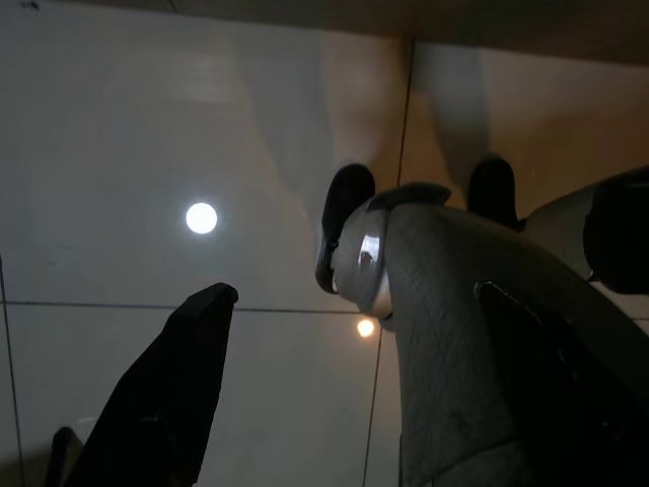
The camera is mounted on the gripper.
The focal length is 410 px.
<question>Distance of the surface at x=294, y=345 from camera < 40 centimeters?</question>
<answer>No.</answer>
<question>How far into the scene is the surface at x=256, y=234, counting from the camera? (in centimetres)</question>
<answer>About 60.6 centimeters.</answer>
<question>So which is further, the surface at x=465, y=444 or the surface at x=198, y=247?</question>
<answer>The surface at x=198, y=247.</answer>
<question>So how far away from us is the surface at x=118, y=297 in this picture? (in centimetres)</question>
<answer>About 61.0 centimeters.</answer>
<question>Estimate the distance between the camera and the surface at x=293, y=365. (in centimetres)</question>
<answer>About 66.2 centimeters.</answer>
